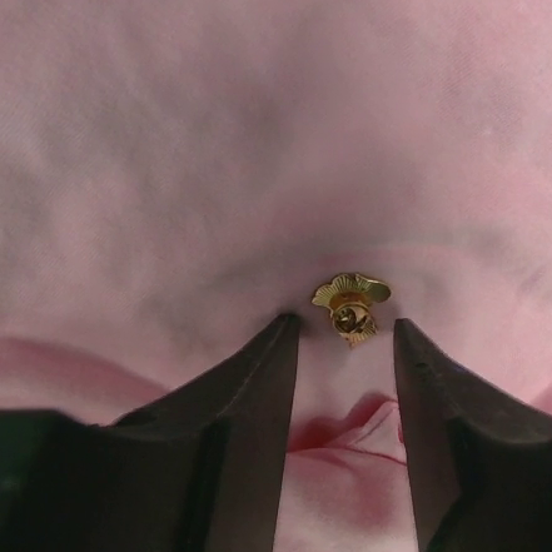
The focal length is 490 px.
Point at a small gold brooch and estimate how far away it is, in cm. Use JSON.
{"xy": [351, 293], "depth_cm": 14.0}
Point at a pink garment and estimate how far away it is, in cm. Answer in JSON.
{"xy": [517, 143], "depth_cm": 11.6}
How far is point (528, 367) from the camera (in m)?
0.18
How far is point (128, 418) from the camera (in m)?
0.07
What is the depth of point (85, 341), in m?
0.14
